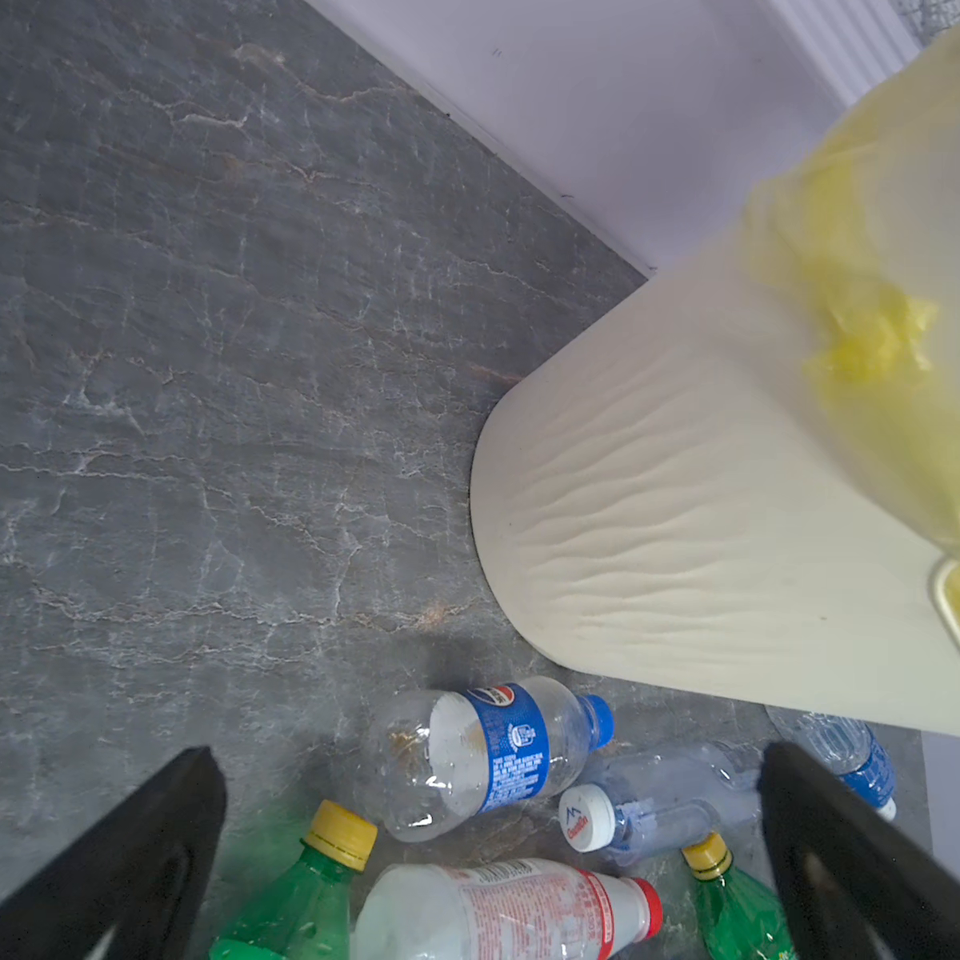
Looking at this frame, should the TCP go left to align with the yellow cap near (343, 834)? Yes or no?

Yes.

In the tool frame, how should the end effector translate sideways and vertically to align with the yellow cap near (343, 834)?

59 millimetres left / 157 millimetres down.

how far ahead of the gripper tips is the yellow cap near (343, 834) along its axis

88 millimetres forward.

